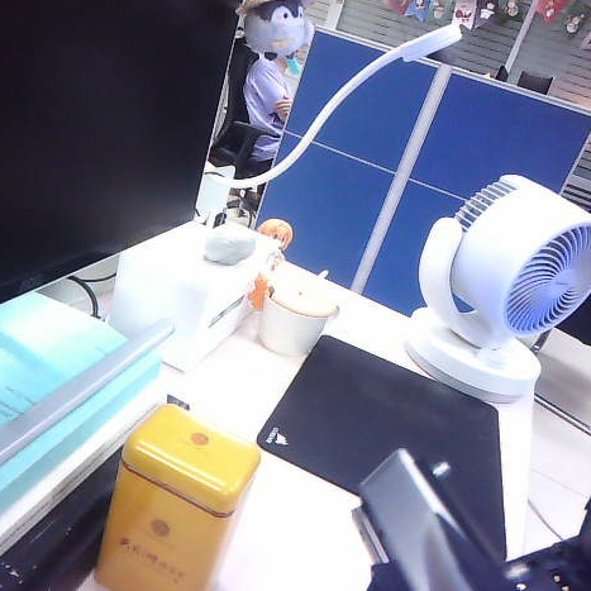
I need to know whether the yellow tin at x=186, y=473 is less than 62 cm from the hand's fingertips.
[A] Yes [B] No
A
